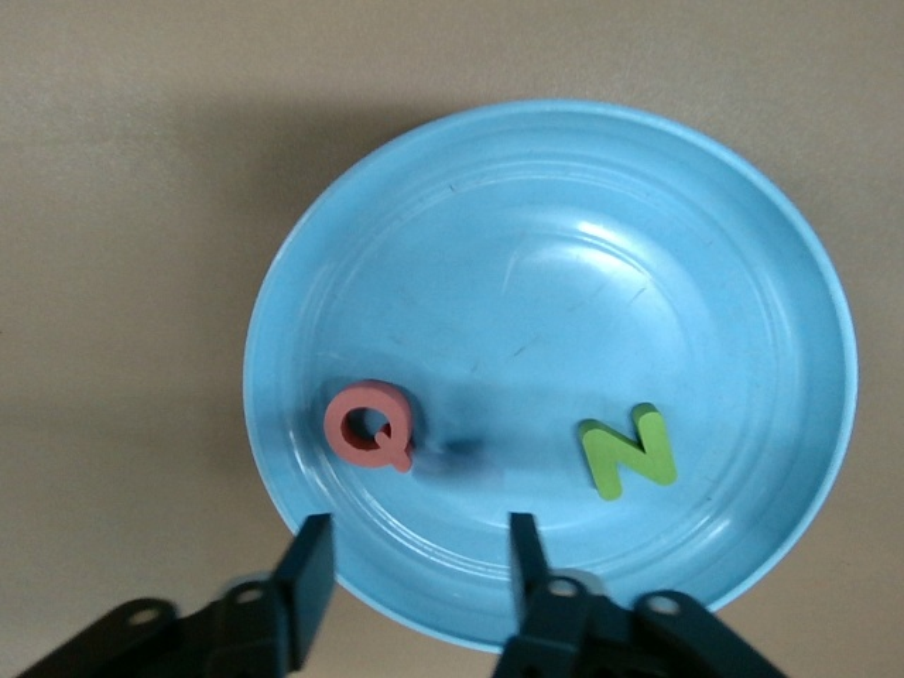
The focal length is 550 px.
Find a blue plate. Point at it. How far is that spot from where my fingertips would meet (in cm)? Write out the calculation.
Where the fingertips would meet: at (419, 540), depth ≈ 16.4 cm
Blue plate: at (541, 267), depth ≈ 18.4 cm
Ahead = object depth − fingertip depth = 18.4 − 16.4 = 2.0 cm
Right of the fingertips ≈ 4.0 cm
Down from the fingertips ≈ -8.4 cm
Straight-line distance = √(ahead² + right² + down²) = √(2.0² + 4.0² + (-8.4)²) = 9.5 cm
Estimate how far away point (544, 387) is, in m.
0.20
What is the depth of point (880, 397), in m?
0.19
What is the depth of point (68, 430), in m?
0.22
